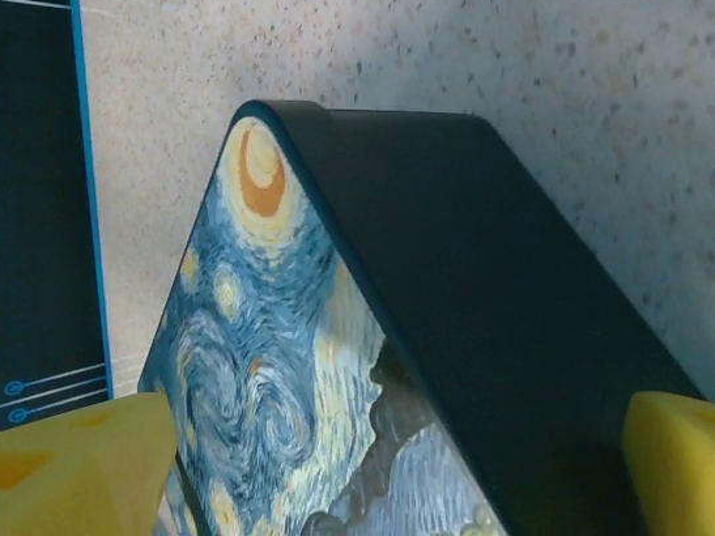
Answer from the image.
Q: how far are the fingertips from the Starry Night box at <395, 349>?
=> 1.5 centimetres
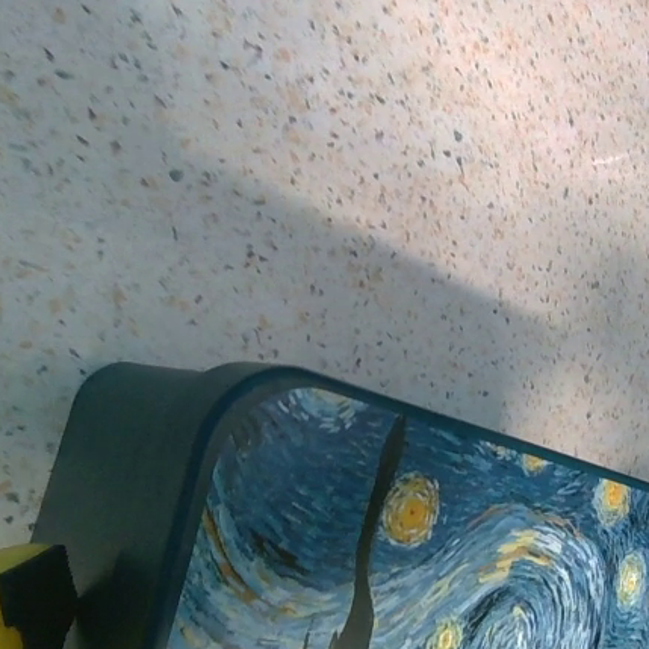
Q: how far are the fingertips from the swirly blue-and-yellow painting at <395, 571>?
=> 0.8 centimetres
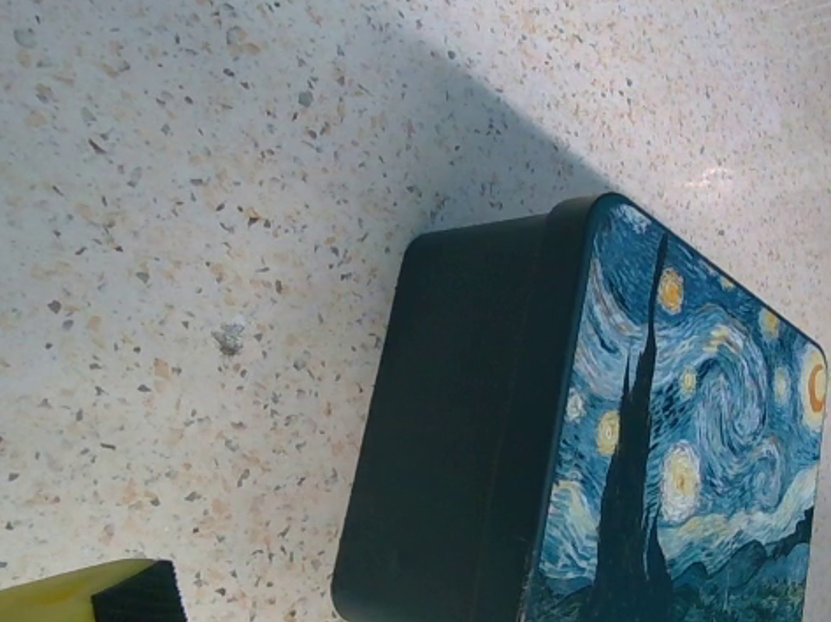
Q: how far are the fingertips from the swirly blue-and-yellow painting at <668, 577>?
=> 11.4 centimetres
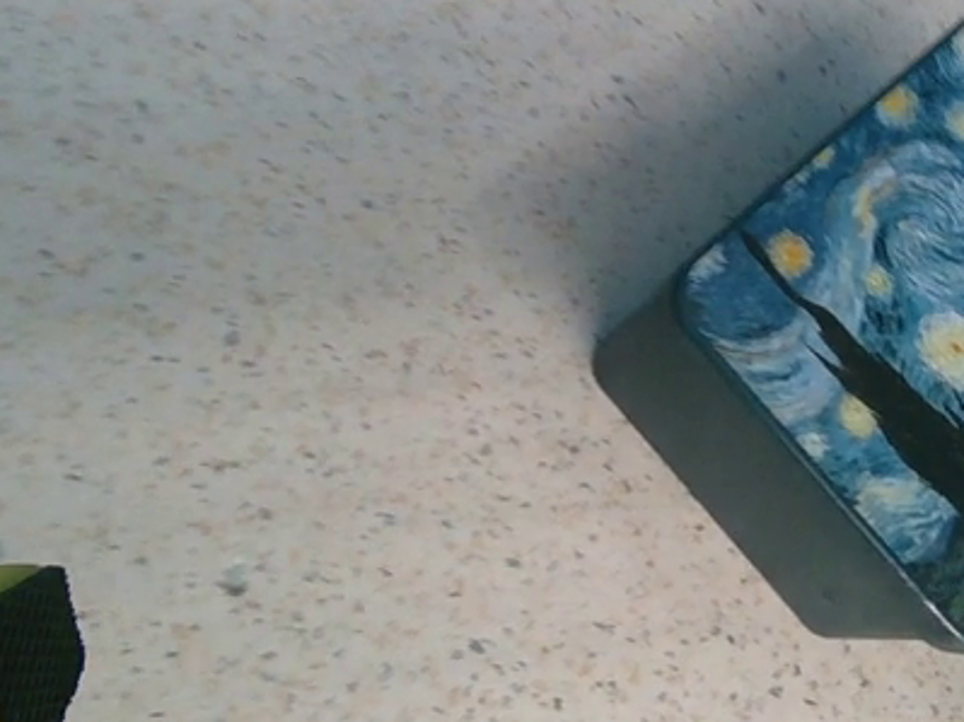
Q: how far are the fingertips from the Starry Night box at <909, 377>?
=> 19.4 centimetres
